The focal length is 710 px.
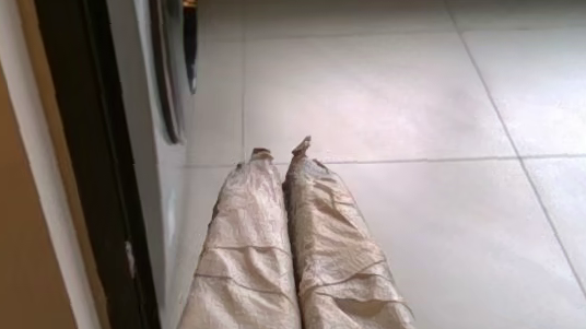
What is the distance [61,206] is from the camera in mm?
616

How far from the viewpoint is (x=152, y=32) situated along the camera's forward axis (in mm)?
973

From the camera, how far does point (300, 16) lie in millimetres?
2081

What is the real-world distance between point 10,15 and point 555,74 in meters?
1.592

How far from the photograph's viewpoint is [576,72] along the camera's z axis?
1848mm

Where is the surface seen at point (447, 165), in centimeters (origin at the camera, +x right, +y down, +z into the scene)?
(32.9, 0.6, 158.6)

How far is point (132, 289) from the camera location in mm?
738

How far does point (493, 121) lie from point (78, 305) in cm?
127.1

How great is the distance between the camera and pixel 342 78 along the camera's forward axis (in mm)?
1852

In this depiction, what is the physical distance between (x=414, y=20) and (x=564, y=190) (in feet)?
2.396

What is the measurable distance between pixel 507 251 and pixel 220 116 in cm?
73.4

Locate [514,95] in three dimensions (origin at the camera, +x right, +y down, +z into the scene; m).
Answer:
(0.523, -0.160, 1.781)

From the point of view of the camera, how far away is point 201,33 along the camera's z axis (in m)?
2.038

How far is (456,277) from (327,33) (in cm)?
90.9

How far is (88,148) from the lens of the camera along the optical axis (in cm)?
61.4

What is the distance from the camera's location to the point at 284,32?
79.64 inches

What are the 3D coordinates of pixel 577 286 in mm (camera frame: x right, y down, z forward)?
(514, 226, 1335)

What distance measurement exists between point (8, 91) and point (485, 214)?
3.820 ft
